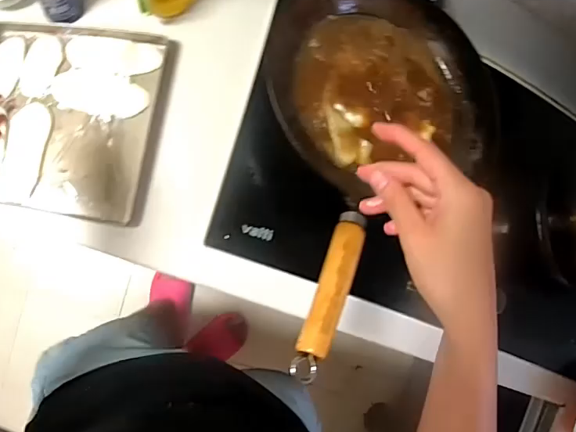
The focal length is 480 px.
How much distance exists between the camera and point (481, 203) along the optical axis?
0.306 meters

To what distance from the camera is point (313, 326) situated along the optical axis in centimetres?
44.9

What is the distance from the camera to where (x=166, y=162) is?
25.21 inches

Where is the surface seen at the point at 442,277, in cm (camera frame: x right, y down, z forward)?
(10.5, 3.7, 30.7)

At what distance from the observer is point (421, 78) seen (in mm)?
644

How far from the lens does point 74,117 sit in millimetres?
627

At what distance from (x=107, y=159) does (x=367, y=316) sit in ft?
1.407

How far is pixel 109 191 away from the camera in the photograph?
61.9 centimetres

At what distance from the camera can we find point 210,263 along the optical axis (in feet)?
2.064

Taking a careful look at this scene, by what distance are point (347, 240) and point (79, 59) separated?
46.2 cm

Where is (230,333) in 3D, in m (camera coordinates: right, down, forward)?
(-0.157, 0.331, 1.317)

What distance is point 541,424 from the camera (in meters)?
0.801

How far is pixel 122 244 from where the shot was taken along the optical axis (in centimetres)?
62.1

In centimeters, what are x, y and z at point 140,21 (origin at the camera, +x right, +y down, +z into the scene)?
(-20.3, -30.0, 66.0)

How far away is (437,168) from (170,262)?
0.414m
